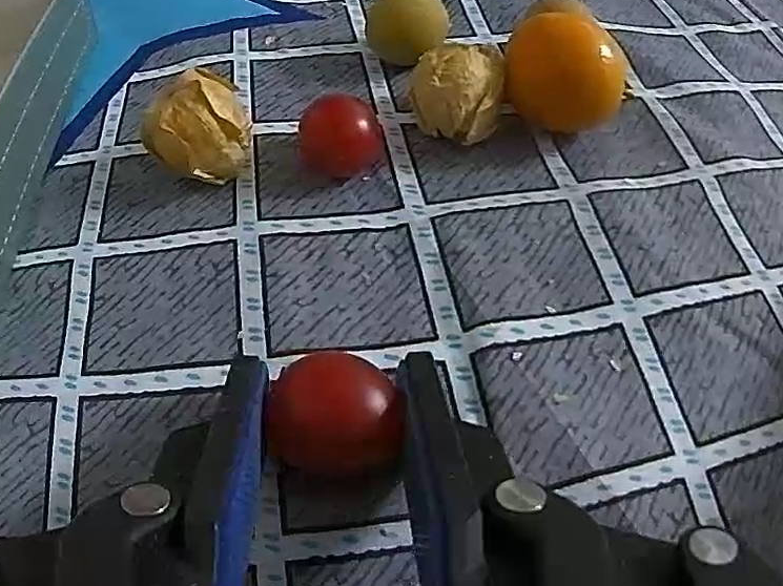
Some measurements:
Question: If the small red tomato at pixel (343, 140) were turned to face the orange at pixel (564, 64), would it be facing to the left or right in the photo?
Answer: right

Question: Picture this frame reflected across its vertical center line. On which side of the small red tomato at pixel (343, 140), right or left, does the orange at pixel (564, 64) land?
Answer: left

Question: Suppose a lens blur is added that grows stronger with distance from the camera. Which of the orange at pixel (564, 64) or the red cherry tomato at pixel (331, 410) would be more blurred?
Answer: the orange

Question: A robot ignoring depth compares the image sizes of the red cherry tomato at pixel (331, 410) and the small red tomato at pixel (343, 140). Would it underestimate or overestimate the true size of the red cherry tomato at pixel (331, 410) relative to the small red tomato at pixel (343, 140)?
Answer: overestimate

